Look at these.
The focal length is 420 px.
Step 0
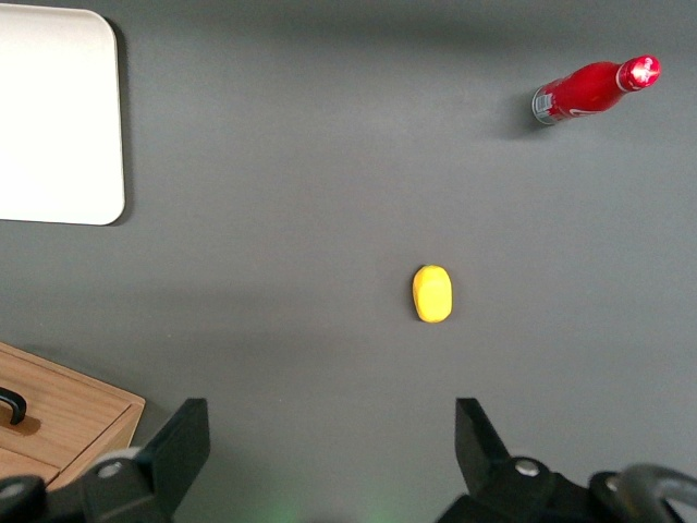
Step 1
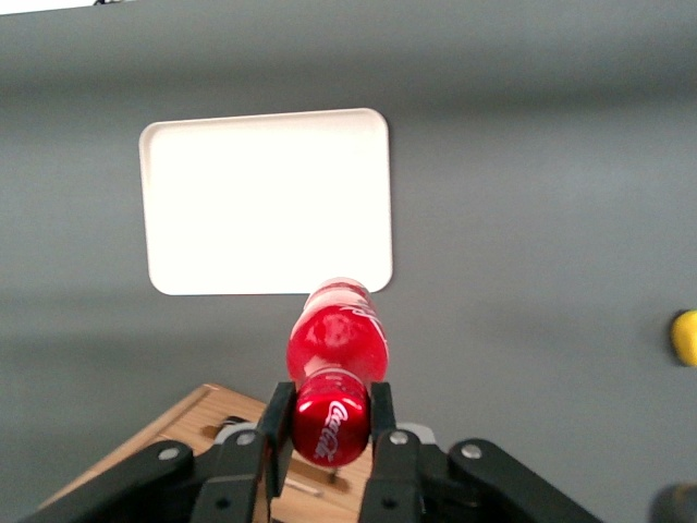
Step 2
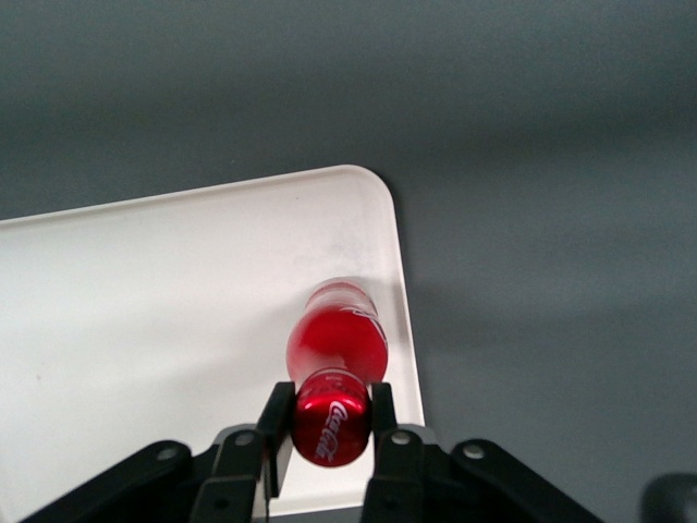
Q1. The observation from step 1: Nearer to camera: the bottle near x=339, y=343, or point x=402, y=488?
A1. point x=402, y=488

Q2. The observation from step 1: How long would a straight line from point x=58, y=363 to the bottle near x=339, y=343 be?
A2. 28.5 in

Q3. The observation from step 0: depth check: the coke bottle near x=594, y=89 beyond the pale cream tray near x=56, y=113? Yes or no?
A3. no

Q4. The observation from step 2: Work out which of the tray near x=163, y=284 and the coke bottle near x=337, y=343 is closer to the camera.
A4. the coke bottle

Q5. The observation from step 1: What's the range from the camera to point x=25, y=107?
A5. 25.8 in

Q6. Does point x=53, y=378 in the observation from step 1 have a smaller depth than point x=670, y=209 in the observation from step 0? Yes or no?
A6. no

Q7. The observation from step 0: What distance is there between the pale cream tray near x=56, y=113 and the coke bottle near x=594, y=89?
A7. 25.2 in

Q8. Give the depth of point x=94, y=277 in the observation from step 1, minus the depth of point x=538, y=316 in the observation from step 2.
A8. 13.9 in

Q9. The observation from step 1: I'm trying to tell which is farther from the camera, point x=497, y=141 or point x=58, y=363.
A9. point x=58, y=363

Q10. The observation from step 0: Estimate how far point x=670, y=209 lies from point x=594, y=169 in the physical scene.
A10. 5.0 in

